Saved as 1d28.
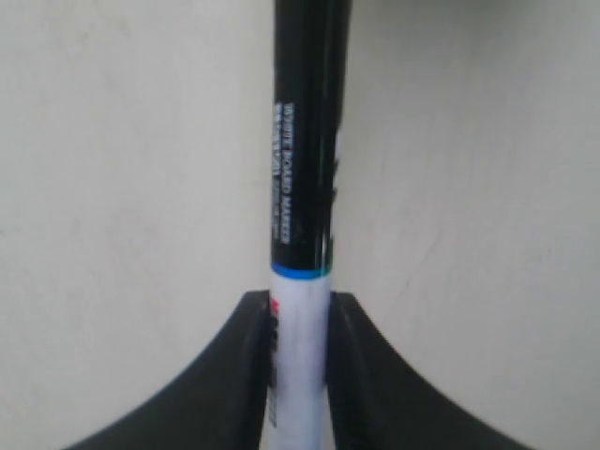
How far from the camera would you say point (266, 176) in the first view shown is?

14.4 centimetres

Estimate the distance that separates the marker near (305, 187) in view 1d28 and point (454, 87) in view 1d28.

6.6 centimetres

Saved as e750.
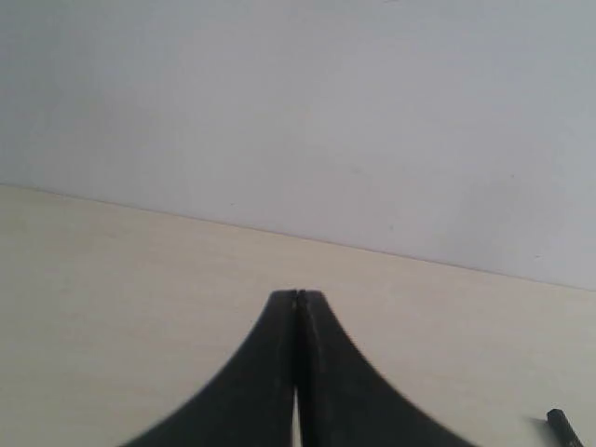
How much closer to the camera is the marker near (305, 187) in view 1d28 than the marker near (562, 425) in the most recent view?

34.4 centimetres

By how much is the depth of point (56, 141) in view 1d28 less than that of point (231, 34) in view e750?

43.3 centimetres

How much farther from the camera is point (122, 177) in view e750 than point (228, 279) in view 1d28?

49.3 centimetres

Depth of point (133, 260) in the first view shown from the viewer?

15.8 centimetres

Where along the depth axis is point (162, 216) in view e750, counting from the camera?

67.4 centimetres

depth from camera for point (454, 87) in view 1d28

13.0 centimetres

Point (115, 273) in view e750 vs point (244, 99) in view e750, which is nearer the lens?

point (115, 273) in view e750

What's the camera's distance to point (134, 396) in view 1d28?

18.6 centimetres

